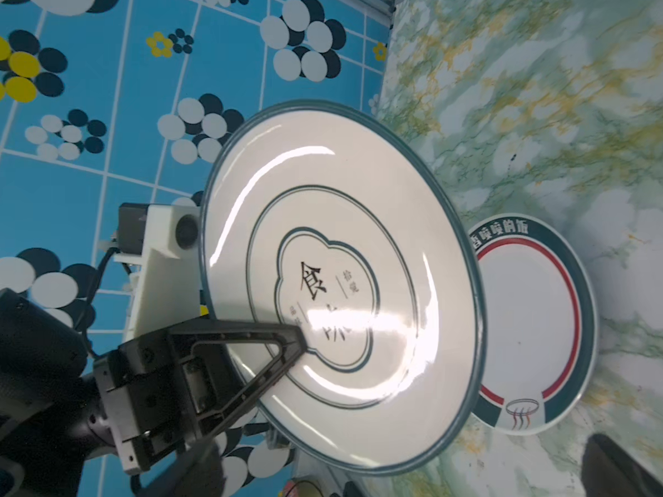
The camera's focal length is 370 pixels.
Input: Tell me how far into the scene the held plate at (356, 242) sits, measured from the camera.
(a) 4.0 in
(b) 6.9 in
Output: (b) 6.9 in
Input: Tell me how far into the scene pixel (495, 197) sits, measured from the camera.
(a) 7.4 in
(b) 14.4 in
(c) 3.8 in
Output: (b) 14.4 in
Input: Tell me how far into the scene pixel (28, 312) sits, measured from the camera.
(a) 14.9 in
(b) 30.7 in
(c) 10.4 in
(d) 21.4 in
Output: (c) 10.4 in
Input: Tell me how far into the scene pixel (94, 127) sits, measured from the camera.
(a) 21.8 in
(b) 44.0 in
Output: (a) 21.8 in
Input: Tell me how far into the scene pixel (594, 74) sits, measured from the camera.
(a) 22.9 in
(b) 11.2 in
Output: (b) 11.2 in
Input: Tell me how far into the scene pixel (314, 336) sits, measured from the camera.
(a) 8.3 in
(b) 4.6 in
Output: (a) 8.3 in
